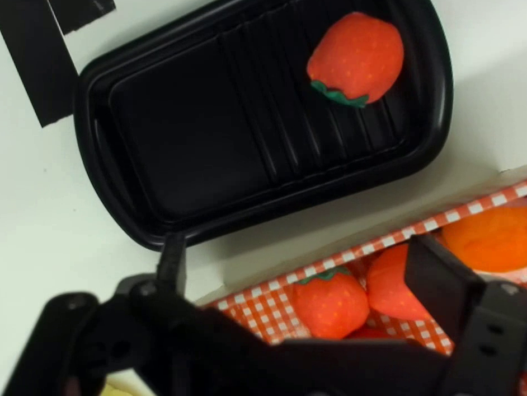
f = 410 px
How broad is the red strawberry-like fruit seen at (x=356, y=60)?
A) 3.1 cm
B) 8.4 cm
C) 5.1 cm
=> C) 5.1 cm
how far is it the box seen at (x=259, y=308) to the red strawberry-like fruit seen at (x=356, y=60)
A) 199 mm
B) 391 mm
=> A) 199 mm
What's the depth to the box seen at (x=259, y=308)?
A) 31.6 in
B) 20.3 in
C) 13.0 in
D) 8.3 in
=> C) 13.0 in
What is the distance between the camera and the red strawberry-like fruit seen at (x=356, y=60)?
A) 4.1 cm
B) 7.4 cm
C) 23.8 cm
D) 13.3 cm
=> C) 23.8 cm
